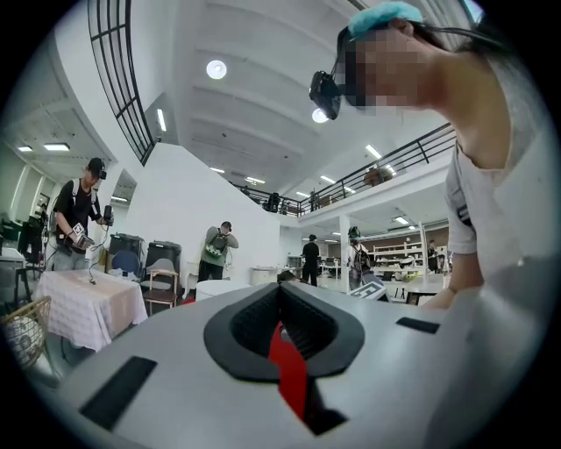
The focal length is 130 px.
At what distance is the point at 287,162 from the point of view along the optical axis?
554.4 centimetres

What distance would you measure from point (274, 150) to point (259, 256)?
413.8cm

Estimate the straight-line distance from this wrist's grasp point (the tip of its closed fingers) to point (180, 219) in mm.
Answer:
3119

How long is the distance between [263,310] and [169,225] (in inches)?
122.58

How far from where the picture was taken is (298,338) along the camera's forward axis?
3.01 inches

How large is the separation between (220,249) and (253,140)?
14.001ft

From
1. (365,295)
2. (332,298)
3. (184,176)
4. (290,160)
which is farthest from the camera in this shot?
(290,160)

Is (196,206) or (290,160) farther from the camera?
(290,160)

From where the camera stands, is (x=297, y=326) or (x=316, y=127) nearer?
(x=297, y=326)

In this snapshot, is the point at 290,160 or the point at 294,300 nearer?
the point at 294,300

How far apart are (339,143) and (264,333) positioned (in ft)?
18.098

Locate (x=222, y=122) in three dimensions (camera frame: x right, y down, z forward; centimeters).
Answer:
(-199.3, -349.0, 371.8)

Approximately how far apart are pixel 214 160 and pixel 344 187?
5758 mm

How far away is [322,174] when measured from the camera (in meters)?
5.566

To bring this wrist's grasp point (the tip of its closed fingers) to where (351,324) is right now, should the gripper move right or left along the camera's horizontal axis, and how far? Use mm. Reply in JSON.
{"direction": "right", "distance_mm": 25}

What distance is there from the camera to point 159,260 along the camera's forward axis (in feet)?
5.663

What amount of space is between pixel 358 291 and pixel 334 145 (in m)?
5.402

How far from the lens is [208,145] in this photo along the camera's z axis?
4593 millimetres

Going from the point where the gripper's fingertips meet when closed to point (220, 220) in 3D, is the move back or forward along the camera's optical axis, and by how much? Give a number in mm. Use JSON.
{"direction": "forward", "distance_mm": 2876}

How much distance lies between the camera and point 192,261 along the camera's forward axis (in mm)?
2398

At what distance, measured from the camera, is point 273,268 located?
10.746 feet

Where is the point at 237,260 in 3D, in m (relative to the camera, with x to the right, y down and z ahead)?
(-1.003, 0.898, 3.031)

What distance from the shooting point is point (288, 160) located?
5.410 metres

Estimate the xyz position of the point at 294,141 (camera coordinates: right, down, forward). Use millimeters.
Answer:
(574, -3059, 4500)

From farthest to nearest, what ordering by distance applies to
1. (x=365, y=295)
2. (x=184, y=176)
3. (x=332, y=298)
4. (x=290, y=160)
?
(x=290, y=160) > (x=184, y=176) > (x=365, y=295) > (x=332, y=298)

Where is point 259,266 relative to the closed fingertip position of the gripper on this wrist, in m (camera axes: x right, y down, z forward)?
(-0.548, 1.083, 3.218)

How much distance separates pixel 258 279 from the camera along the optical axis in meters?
3.003
